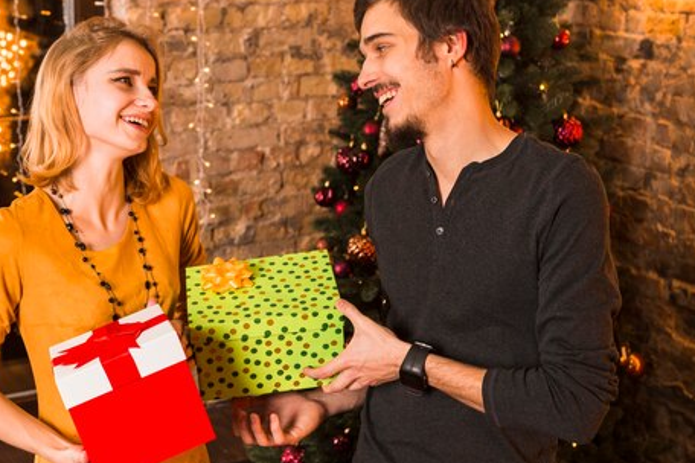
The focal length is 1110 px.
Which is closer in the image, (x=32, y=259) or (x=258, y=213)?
(x=32, y=259)

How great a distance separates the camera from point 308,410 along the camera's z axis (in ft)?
7.41

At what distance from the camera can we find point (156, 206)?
2469mm

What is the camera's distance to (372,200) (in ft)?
7.24

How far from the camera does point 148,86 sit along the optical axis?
2.41 meters

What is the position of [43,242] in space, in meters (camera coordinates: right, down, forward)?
(-0.62, 0.02, 2.23)

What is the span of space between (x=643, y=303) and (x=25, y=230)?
8.65 ft

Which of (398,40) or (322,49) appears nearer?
(398,40)

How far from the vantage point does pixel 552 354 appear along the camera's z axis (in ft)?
6.03

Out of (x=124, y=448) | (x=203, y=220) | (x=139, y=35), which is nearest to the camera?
(x=124, y=448)

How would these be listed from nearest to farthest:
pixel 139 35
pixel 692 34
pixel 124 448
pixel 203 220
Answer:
pixel 124 448
pixel 139 35
pixel 692 34
pixel 203 220

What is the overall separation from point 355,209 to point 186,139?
1245 mm

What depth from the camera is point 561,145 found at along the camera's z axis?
3629mm

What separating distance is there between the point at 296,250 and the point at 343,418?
1.53m

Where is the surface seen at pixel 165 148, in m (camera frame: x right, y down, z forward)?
(-0.77, -0.35, 4.67)

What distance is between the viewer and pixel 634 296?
13.8ft

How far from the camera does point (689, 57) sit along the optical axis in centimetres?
388

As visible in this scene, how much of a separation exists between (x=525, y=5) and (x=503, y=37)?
0.14 m

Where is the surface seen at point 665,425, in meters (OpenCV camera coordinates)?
(1.16, 0.71, 4.11)

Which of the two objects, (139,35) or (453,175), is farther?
(139,35)

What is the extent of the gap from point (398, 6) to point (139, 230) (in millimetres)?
777

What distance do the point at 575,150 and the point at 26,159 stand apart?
2.23m

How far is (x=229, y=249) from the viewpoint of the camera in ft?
16.2
